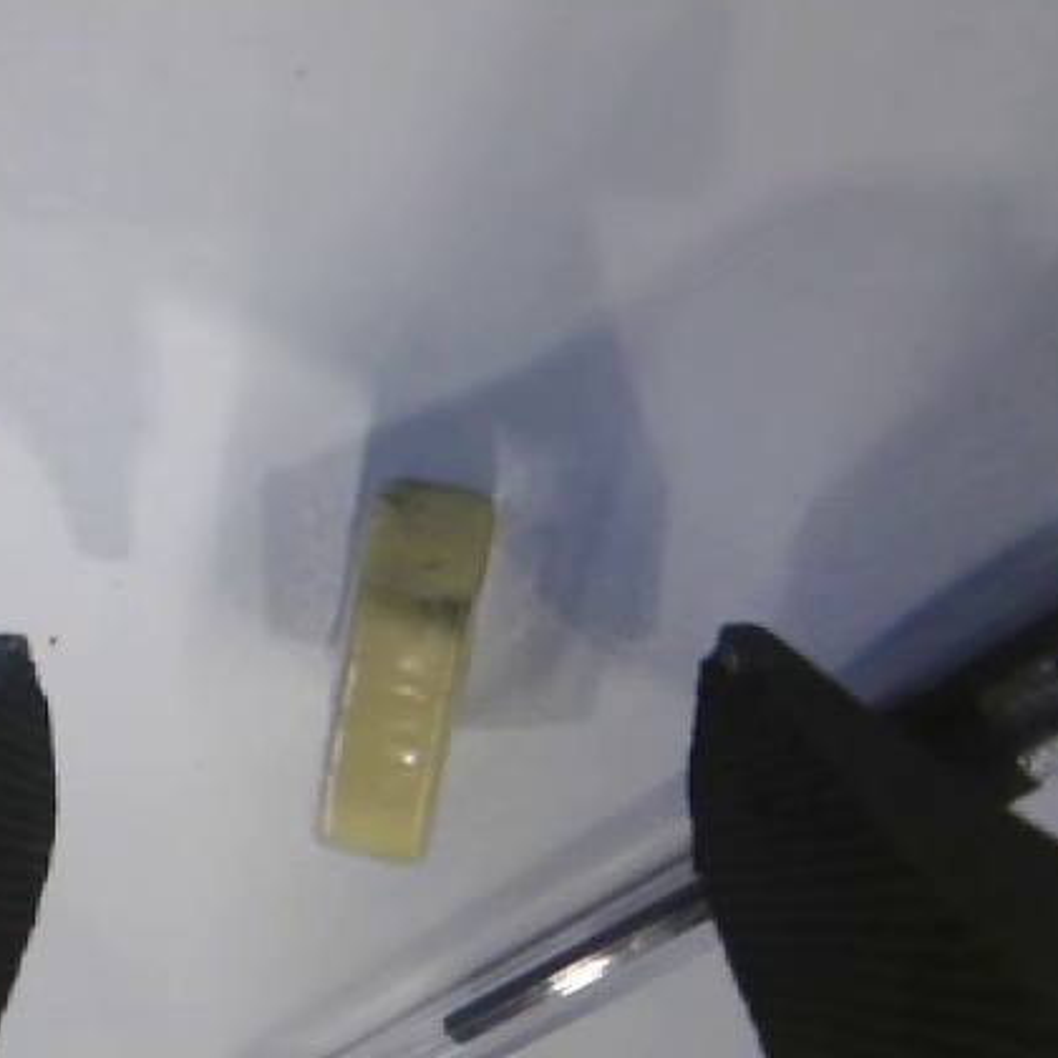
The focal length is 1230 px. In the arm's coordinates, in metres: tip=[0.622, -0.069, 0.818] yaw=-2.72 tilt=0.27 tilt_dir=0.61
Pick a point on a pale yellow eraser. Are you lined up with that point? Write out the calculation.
Pale yellow eraser: at (409, 666)
Where the gripper would land: (363, 665)
Offset right in the image ≈ 0.005 m
Offset up in the image ≈ 0.003 m
Image right, in the arm's axes = (cos(yaw), sin(yaw)) = (cos(-2.72), sin(-2.72)) = (-0.912, -0.409)
Image up, in the arm's axes = (-sin(yaw), cos(yaw)) = (0.409, -0.912)
Move = offset right × image right + offset up × image up = 0.005 × (-0.912, -0.409) + 0.003 × (0.409, -0.912) = (-0.003, -0.005) m
Target = tip + move = (0.622, -0.069) + (-0.003, -0.005) = (0.619, -0.074) m
Length of the move = √((-0.003)² + (-0.005)²) = 0.006 m
Lined up (within 0.02 m)? 0.006 < 0.02, so yes
